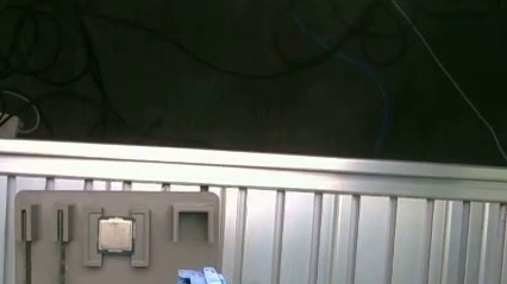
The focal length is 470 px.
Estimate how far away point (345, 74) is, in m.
1.307
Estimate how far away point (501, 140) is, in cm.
133.0
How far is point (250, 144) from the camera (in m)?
1.313
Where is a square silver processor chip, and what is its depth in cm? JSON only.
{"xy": [117, 231], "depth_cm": 46.5}
